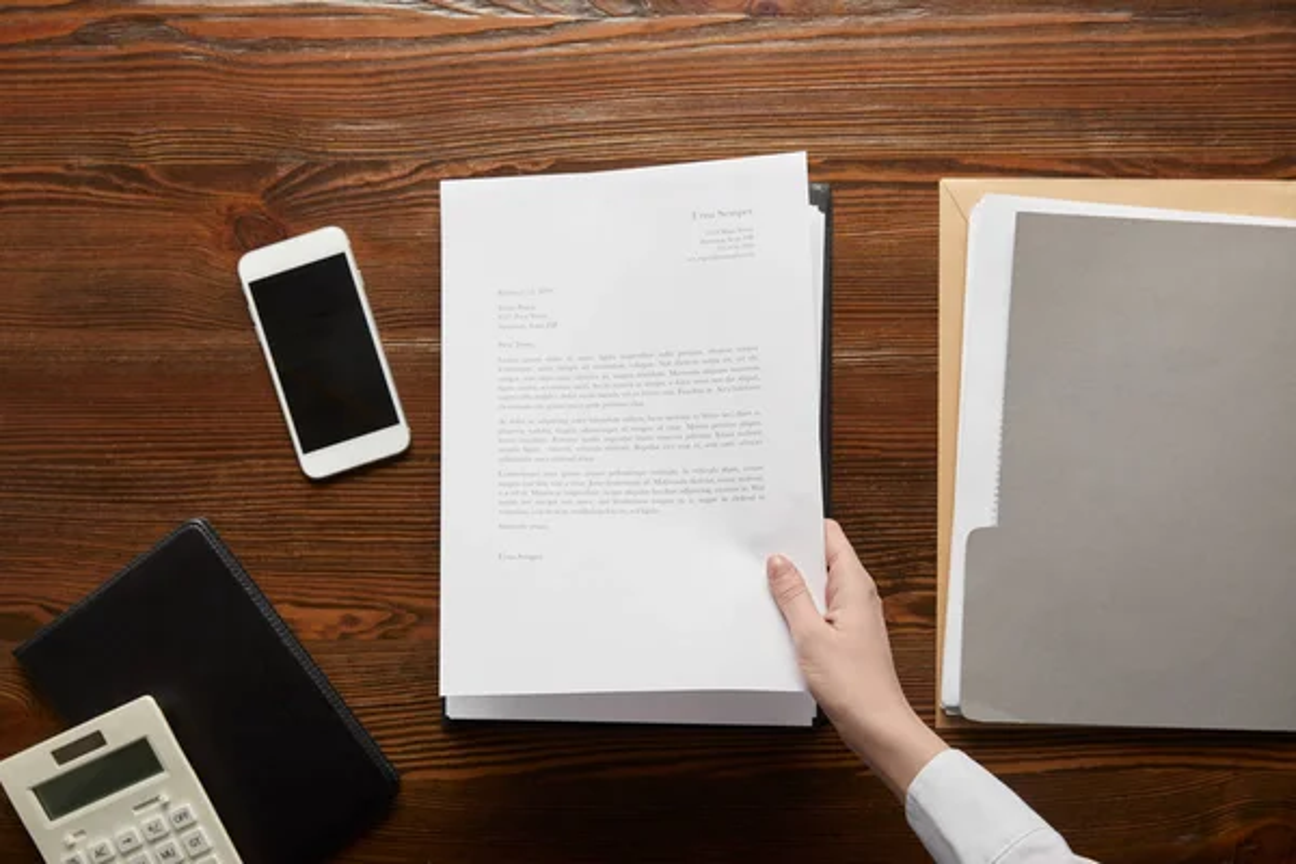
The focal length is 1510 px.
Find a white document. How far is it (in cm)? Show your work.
Position in the image: (627, 435)
Edge pixels: (601, 711), (653, 171)
Size in the image = sqrt((653 - 601)^2 + (711 - 171)^2) = 542 px
Actual size: about 30.8 cm
Depth = focal length * actual size / size in the image = 1510 * 30.8 / 542 = 85.8 cm
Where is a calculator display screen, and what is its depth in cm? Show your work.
Position in the image: (98, 778)
Edge pixels: (42, 804), (156, 754)
Size in the image = sqrt((156 - 42)^2 + (804 - 754)^2) = 124 px
Actual size: about 7.1 cm
Depth = focal length * actual size / size in the image = 1510 * 7.1 / 124 = 86.5 cm
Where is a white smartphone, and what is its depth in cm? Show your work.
Position in the image: (325, 353)
Edge pixels: (288, 240), (359, 465)
Size in the image = sqrt((359 - 288)^2 + (465 - 240)^2) = 236 px
Actual size: about 13.7 cm
Depth = focal length * actual size / size in the image = 1510 * 13.7 / 236 = 87.7 cm
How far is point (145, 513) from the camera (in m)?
0.888
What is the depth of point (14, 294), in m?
0.897
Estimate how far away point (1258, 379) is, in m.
0.862
